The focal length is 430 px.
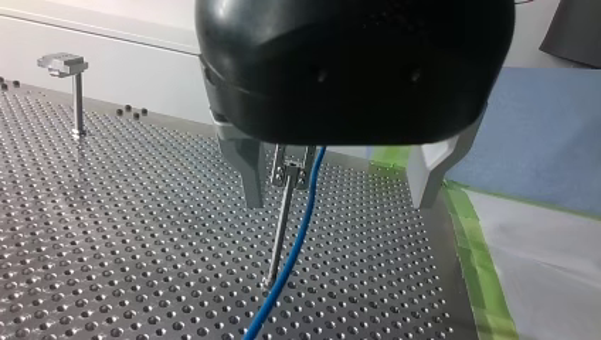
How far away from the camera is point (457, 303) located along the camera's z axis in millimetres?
438

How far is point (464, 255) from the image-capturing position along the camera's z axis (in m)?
0.528

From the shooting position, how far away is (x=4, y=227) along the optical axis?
41.3 cm

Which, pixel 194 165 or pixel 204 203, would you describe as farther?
pixel 194 165

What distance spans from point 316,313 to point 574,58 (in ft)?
3.638

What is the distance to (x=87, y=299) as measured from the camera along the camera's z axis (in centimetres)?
35.2

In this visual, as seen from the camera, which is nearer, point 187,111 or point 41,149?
point 41,149

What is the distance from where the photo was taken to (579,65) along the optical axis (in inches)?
46.19

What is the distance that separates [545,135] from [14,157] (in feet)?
3.188

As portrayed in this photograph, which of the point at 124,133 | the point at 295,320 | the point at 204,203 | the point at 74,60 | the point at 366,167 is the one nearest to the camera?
the point at 295,320

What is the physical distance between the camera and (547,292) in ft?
1.639

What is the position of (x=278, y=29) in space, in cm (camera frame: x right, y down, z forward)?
(-0.5, -2.8, 7.8)

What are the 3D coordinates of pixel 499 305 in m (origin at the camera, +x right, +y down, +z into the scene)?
(0.202, 0.127, 0.450)

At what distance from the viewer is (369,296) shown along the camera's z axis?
1.378 feet

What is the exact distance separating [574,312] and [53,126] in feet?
2.396

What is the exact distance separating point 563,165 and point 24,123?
3.221 feet

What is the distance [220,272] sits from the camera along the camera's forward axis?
0.411 metres
